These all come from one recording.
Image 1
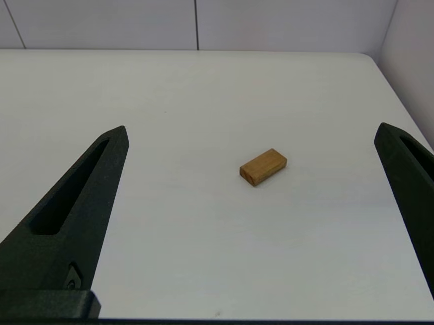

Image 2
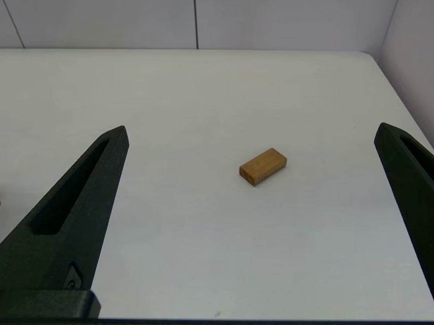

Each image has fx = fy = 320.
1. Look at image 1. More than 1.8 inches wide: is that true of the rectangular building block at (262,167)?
No.
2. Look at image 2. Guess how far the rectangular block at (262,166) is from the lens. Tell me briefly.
17.0 inches from the camera.
